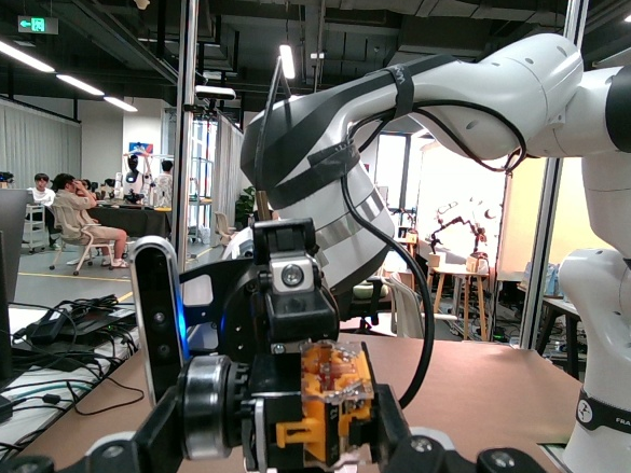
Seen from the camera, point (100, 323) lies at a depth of 122.6 cm.
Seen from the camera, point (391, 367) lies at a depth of 117.4 cm.
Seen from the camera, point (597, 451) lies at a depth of 70.6 cm.
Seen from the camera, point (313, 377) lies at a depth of 15.1 cm.
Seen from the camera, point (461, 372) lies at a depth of 117.9 cm.
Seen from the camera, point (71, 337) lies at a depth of 113.3 cm.
